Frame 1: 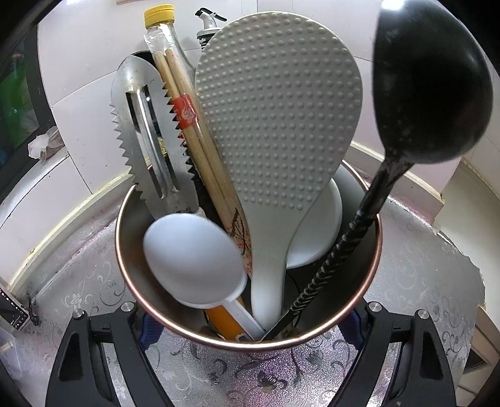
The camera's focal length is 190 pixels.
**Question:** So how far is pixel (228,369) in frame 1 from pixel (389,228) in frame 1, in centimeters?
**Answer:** 29.6

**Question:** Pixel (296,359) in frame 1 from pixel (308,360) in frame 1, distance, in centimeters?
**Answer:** 1.4

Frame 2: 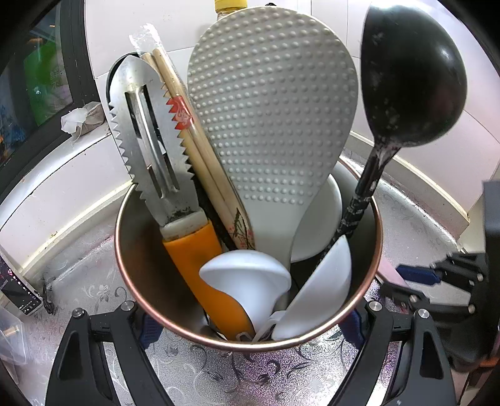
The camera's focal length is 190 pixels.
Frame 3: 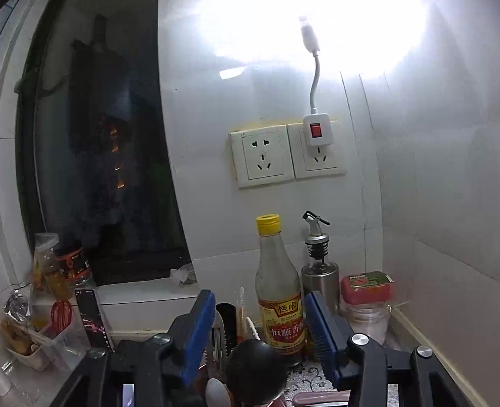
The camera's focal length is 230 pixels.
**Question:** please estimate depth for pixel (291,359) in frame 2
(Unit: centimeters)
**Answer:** 13.5

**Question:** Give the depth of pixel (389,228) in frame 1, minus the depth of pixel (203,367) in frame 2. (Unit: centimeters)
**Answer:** 10.9

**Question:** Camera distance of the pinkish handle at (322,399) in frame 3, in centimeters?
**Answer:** 21.8

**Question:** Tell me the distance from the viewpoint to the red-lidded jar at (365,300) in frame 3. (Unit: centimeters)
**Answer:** 29.7

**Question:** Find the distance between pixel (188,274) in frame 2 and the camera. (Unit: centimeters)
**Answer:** 8.5

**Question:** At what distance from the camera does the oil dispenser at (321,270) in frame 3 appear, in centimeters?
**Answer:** 30.5

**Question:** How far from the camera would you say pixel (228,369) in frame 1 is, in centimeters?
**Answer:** 13.8

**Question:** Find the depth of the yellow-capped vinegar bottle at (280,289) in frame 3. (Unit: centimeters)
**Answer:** 29.4

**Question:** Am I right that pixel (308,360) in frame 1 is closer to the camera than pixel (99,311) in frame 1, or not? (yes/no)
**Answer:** Yes

